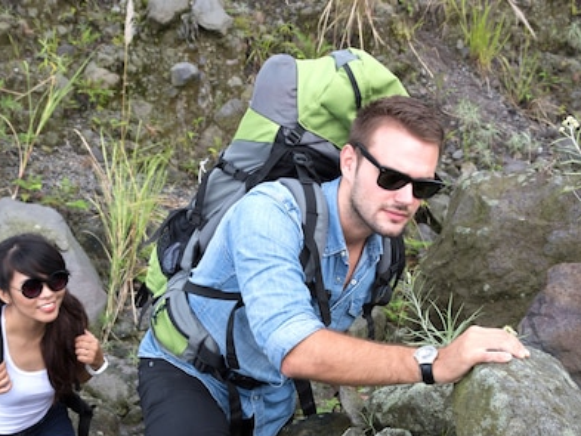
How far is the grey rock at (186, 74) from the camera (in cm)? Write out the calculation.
Endpoints: (170, 74), (200, 74)
Physical size ≈ 24.6 cm
Size in pixels = 200 - 170 = 30 px
Focal length ≈ 770 px
Depth = focal length · physical size / size in pixels = 770 · 24.6 / 30 = 631.4 cm
